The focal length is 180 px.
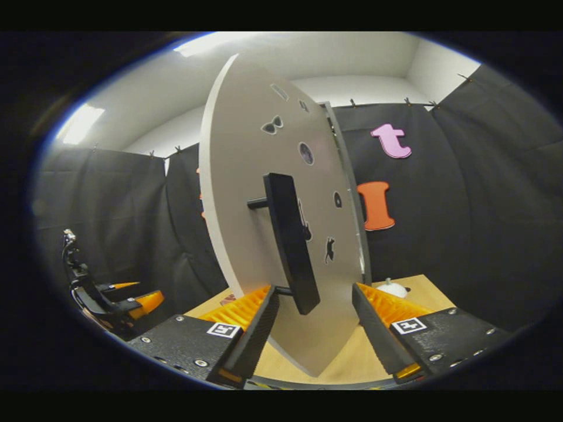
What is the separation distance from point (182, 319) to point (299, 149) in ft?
0.853

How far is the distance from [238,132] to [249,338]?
184mm

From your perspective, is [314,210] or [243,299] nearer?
[243,299]

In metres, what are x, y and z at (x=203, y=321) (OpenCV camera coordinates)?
(-0.048, 0.068, 0.072)

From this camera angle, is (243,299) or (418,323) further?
(243,299)

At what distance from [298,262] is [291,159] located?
14.8 centimetres

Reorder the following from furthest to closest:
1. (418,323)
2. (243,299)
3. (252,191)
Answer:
(252,191) > (243,299) > (418,323)

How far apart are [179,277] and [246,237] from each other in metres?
1.151

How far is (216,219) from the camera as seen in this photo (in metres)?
0.124

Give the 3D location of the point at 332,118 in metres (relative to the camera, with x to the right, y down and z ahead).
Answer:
(0.124, -0.287, 0.398)

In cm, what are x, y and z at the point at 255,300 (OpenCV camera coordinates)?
(-2.3, 7.7, 12.0)

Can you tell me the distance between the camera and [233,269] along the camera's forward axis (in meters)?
0.124

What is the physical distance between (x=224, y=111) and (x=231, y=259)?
157mm

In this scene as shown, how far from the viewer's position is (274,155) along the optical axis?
7.62 inches

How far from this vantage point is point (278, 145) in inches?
8.07

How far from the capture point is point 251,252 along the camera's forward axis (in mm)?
143

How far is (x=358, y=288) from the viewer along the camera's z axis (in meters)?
0.124

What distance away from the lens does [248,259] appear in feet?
0.452

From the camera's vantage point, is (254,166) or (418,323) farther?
(254,166)

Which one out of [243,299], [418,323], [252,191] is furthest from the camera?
[252,191]

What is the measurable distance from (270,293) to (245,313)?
37 millimetres

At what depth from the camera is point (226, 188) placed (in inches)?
5.34

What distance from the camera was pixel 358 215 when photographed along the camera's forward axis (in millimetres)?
381
